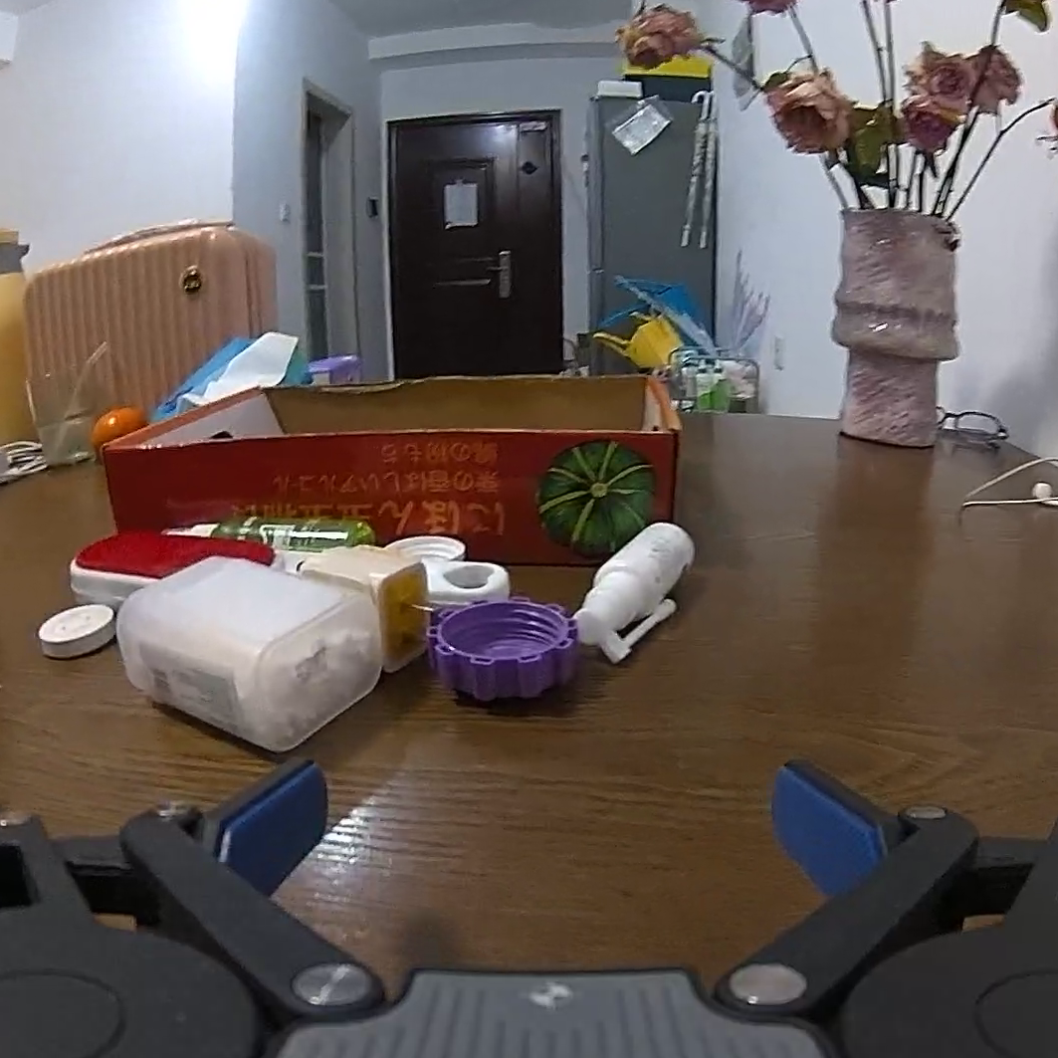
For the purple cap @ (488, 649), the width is 5 cm.
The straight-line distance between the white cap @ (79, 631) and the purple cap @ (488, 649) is 20 cm.
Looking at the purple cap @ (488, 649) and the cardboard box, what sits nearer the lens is the purple cap.
